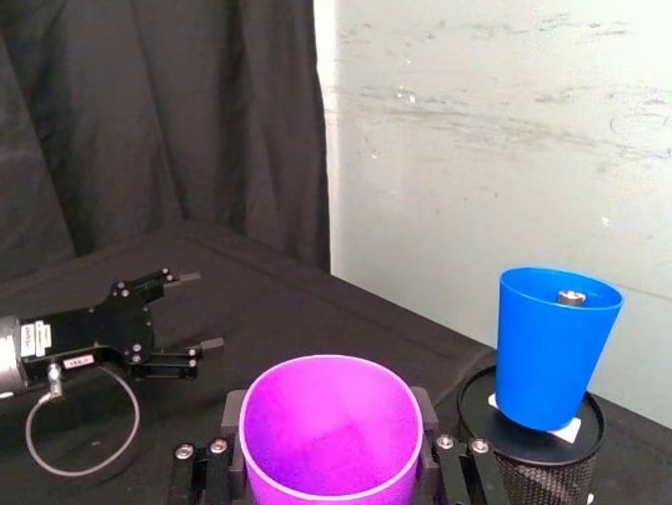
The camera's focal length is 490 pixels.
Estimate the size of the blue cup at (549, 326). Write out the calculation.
Real span: about 9.5 cm
Endpoints: (519, 423), (567, 272)
Span in the image = sqrt((567 - 519)^2 + (423 - 272)^2) = 158 px
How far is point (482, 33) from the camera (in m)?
0.70
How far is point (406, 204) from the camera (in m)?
0.92
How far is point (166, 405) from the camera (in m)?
0.48
